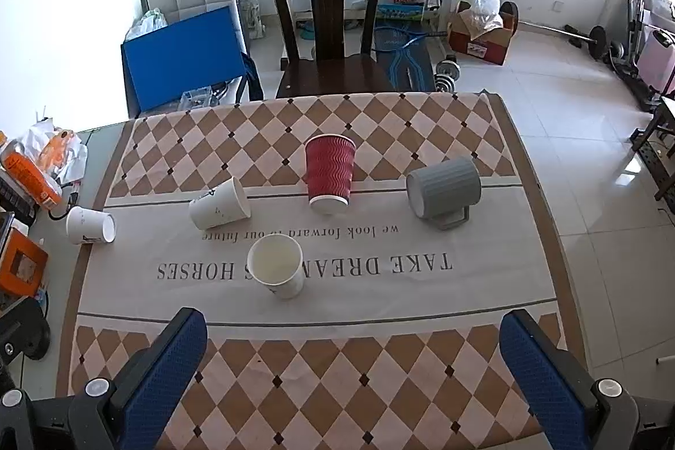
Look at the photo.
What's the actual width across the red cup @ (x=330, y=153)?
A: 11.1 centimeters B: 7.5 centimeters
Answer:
B
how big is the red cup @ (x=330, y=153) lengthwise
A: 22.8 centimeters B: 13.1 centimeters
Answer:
B
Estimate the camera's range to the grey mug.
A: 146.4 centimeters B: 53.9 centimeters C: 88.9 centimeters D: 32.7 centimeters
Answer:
B
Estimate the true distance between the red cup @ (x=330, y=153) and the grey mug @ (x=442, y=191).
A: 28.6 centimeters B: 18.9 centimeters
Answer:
B
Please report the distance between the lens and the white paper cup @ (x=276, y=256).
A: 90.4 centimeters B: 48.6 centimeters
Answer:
B
